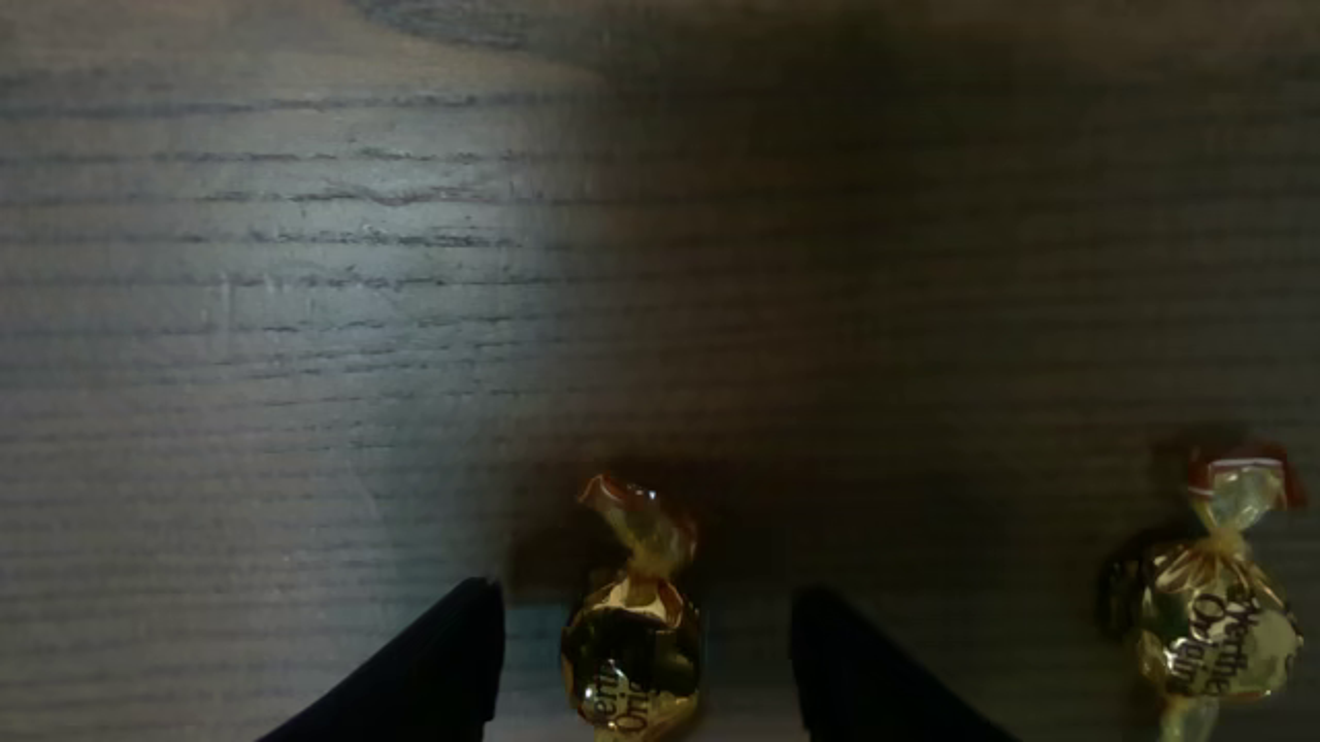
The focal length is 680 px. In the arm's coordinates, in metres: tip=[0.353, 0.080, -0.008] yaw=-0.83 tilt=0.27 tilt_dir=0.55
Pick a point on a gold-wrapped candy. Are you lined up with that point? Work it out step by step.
Gold-wrapped candy: at (630, 648)
Going straight down, the gripper lands at: (658, 584)
Gap right in the image ≈ -0.004 m
Gap up in the image ≈ -0.003 m
Image right, in the arm's axes = (cos(yaw), sin(yaw)) = (cos(-0.83), sin(-0.83)) = (0.675, -0.738)
Image up, in the arm's axes = (-sin(yaw), cos(yaw)) = (0.738, 0.675)
Move = gap right × image right + gap up × image up = -0.004 × (0.675, -0.738) + (-0.003) × (0.738, 0.675) = (-0.005, 0.001) m
Target = tip + move = (0.353, 0.080) + (-0.005, 0.001) = (0.348, 0.081) m
Distance to move = √((-0.005)² + 0.001²) = 0.005 m
Lined up (within 0.02 m)? 0.005 < 0.02, so yes
